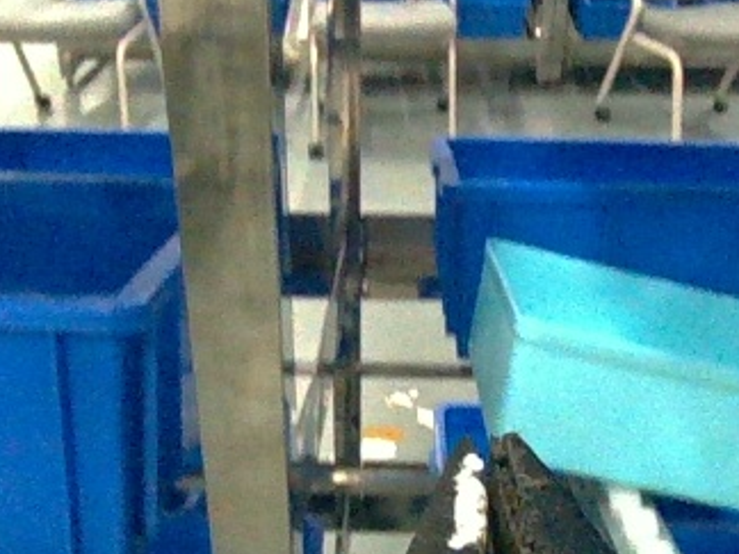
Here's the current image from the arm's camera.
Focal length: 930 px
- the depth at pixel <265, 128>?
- 33.2 cm.
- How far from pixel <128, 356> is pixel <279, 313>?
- 15.0 cm.
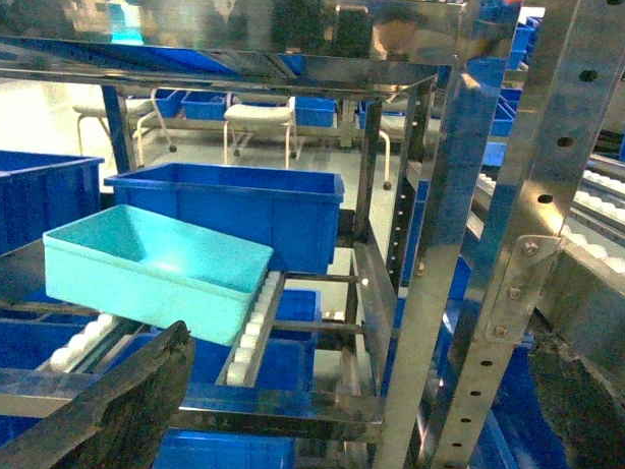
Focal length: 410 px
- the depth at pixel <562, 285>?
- 35.4 cm.
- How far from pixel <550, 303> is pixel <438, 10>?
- 27.1 cm.
